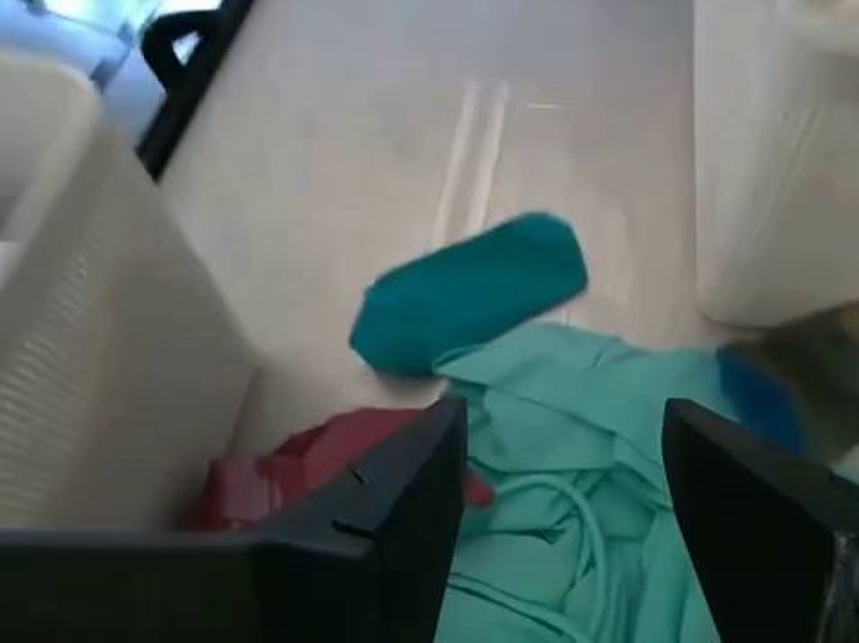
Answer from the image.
Prompt: how long is the cloth at (x=460, y=294) actually, not in the image
Response: 16.6 centimetres

Prompt: Give me the depth of the cloth at (x=460, y=294).
Response: 38.7 centimetres

